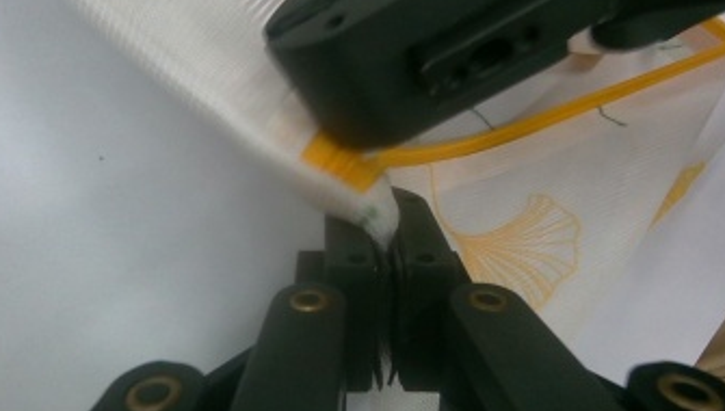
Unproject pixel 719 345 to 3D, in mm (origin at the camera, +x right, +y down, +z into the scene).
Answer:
(215, 84, 301)

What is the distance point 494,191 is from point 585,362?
7.2 cm

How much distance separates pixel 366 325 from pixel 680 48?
20.7cm

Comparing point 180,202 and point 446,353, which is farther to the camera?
point 180,202

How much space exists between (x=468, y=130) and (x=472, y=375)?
0.114 metres

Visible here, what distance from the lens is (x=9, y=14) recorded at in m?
0.108

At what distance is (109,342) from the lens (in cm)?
10.8

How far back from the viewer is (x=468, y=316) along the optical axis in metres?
0.069

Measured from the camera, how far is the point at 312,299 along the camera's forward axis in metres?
0.073

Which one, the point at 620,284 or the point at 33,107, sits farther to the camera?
the point at 620,284

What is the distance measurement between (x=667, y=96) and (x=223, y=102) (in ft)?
0.645

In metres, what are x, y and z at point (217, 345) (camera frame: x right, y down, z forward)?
(-0.038, 0.036, 0.119)

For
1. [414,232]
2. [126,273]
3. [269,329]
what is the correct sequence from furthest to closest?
[126,273] → [414,232] → [269,329]

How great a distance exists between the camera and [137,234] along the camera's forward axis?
0.374 feet

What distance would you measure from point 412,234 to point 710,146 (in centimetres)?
20.4

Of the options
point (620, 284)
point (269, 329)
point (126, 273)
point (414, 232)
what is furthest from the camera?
point (620, 284)

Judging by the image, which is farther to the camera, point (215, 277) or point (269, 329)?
point (215, 277)

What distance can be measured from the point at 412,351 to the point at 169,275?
6.8 cm

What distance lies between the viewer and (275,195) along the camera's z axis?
0.131m

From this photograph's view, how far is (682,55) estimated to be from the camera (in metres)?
0.209

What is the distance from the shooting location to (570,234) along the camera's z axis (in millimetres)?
176

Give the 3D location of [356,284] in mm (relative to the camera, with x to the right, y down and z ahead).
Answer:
(-1, 13, 78)

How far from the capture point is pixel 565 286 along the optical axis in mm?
173
